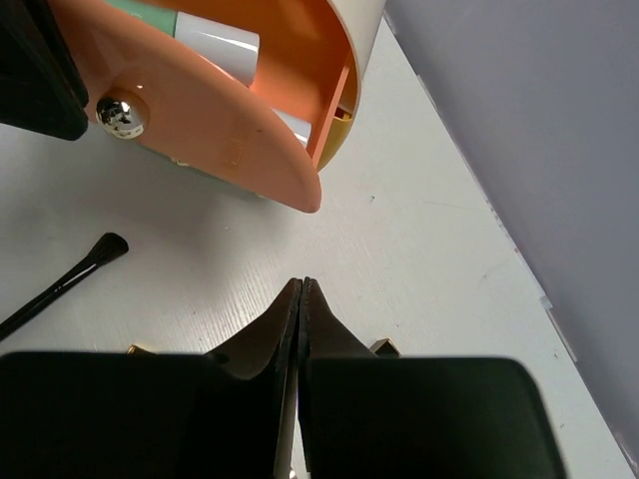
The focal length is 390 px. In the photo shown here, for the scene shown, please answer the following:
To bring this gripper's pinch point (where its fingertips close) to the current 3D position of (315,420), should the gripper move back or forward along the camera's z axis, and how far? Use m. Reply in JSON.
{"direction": "back", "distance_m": 0.118}

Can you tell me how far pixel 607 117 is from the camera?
15.77 inches

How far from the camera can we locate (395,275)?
445 millimetres

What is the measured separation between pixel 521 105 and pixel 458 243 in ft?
0.605

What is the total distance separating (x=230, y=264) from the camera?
38.5 centimetres

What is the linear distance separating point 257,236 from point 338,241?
0.299ft

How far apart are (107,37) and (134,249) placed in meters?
0.240

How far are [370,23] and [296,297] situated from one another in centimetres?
21.8

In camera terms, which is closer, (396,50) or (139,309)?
(139,309)

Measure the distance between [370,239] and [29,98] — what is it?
351mm

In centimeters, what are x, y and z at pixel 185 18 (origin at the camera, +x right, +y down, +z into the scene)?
(-7.3, -12.4, 21.1)

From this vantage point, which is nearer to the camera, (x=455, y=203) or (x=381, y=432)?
(x=381, y=432)

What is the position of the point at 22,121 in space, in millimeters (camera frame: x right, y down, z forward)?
(-119, -50, 155)

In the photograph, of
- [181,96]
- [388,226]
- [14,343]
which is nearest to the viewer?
[181,96]

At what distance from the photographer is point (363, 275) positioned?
43.1 centimetres

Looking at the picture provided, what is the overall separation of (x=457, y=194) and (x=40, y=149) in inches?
18.60

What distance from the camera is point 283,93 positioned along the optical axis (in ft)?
0.835

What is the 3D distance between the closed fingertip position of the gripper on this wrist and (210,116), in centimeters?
9.1

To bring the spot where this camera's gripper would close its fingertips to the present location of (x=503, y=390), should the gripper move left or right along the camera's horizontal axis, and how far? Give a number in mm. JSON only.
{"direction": "right", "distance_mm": 22}

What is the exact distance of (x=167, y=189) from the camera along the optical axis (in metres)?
0.388

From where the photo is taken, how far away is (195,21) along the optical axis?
0.697 feet

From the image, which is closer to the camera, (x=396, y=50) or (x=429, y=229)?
(x=429, y=229)

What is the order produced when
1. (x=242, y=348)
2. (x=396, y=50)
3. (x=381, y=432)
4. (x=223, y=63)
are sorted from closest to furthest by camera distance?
(x=381, y=432), (x=242, y=348), (x=223, y=63), (x=396, y=50)

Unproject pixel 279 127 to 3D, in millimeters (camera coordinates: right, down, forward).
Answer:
(-18, -53, 174)

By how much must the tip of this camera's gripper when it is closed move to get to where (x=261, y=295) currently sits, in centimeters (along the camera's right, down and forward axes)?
(-5.1, 3.3, 23.6)

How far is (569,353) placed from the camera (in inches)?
20.18

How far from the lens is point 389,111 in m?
0.528
